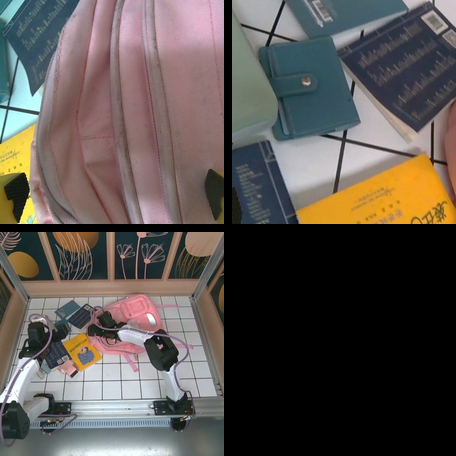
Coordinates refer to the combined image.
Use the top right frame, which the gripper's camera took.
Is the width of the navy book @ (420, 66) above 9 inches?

no

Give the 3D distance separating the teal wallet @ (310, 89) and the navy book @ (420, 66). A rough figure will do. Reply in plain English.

About 6 inches apart.

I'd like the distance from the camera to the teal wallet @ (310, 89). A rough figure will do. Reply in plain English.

The camera is 11 inches from the teal wallet @ (310, 89).

